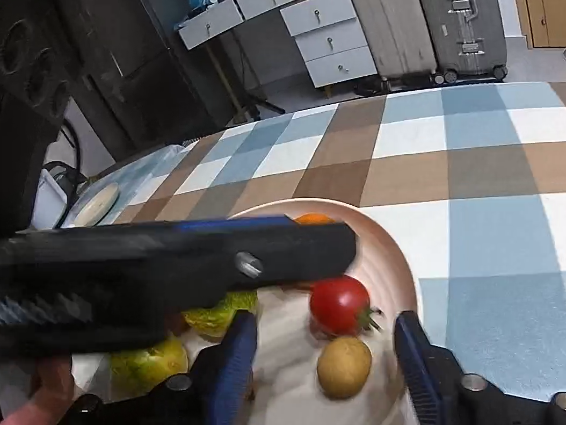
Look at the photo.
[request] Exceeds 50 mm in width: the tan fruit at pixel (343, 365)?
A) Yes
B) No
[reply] B)
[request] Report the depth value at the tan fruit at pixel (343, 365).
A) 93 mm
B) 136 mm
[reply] B)
